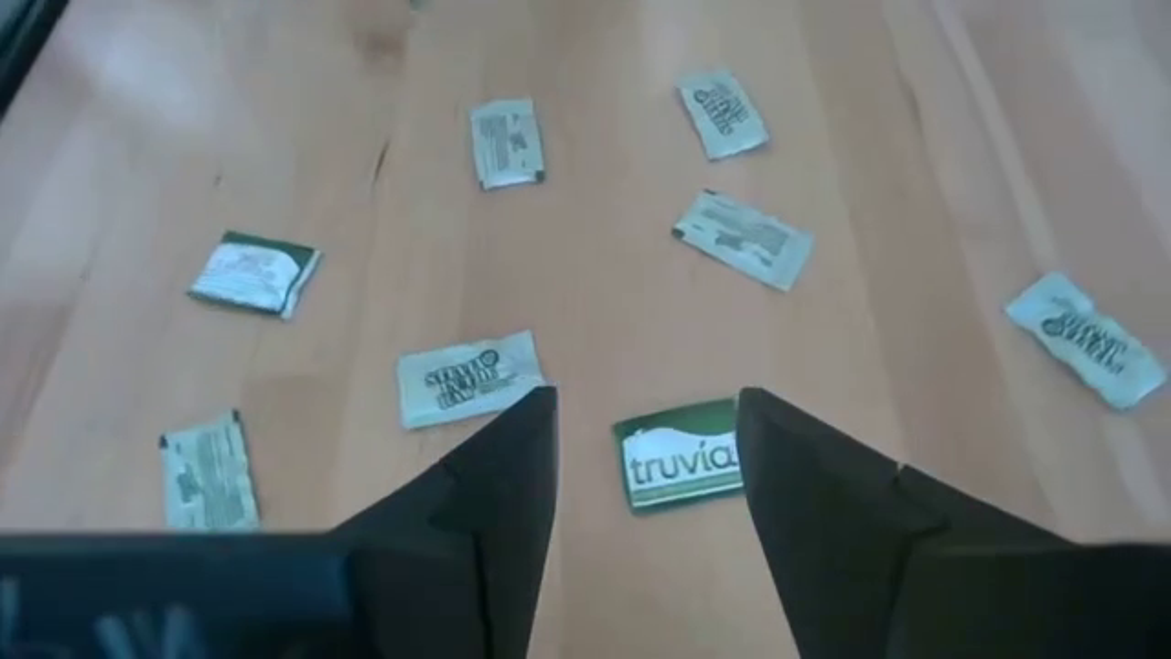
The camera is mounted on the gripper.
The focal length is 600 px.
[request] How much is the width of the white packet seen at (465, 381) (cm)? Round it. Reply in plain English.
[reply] The width of the white packet seen at (465, 381) is 3 cm.
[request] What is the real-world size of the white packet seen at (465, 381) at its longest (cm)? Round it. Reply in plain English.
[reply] End to end, the white packet seen at (465, 381) spans about 6 cm.
